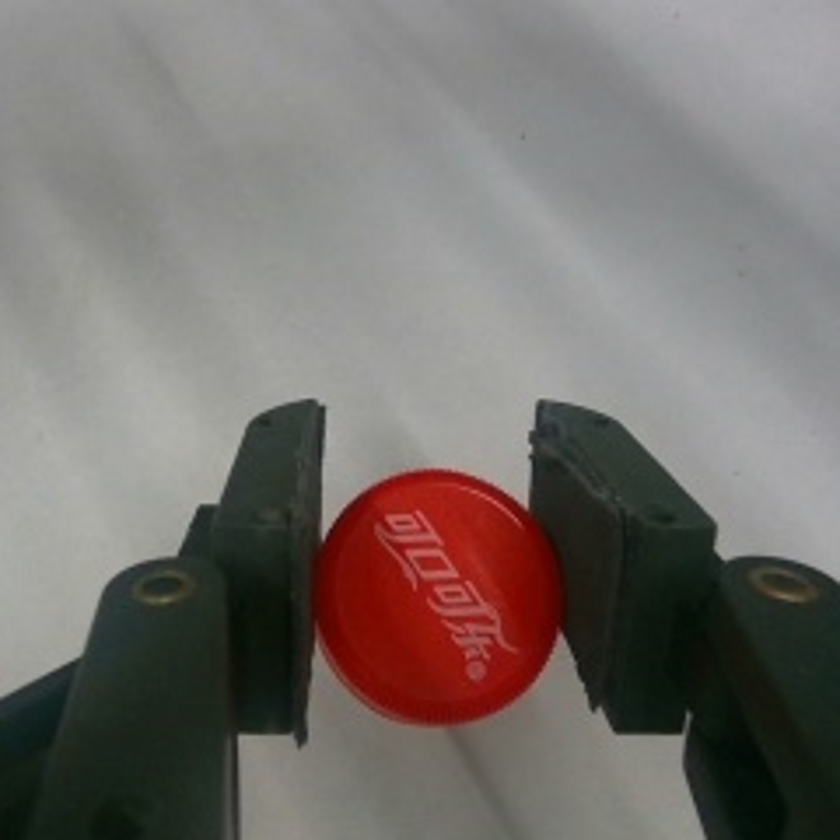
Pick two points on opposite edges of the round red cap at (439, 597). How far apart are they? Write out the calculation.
Actual size ~ 2.8 cm
Opposite edges: (439, 470), (439, 722)
Size in pixels = 722 - 470 = 252 px
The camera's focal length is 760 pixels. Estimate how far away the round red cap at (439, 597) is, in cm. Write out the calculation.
Distance = focal length * actual size / size in pixels = 760 * 2.8 / 252 = 8.4 cm
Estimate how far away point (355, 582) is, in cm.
8.8
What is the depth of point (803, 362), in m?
0.14
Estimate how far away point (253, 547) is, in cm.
7.5
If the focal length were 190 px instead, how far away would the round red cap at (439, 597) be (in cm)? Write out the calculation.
Distance = focal length * actual size / size in pixels = 190 * 2.8 / 252 = 2.1 cm
